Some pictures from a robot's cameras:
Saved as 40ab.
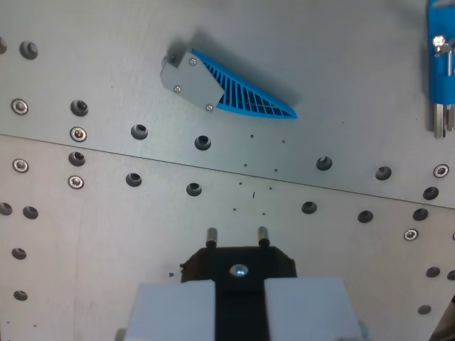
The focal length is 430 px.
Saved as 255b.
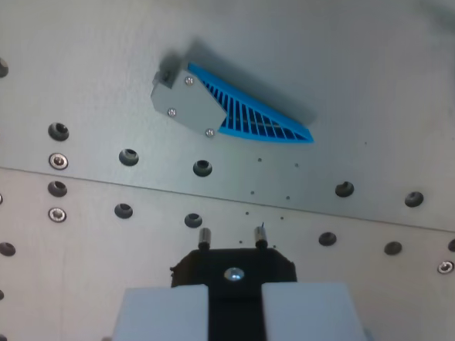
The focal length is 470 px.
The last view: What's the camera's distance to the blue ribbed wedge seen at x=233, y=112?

around 39 cm

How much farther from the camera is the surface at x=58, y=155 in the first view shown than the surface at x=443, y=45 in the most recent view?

9 cm

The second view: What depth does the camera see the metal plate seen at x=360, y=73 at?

around 40 cm

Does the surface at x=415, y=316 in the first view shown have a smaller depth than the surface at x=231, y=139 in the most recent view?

no

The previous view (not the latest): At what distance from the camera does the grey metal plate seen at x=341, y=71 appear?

around 44 cm

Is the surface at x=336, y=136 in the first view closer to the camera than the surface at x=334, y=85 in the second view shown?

no

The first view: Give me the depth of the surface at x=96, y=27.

around 42 cm

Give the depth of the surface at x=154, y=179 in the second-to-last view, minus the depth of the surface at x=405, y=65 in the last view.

9 cm

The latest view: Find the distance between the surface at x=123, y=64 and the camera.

around 40 cm

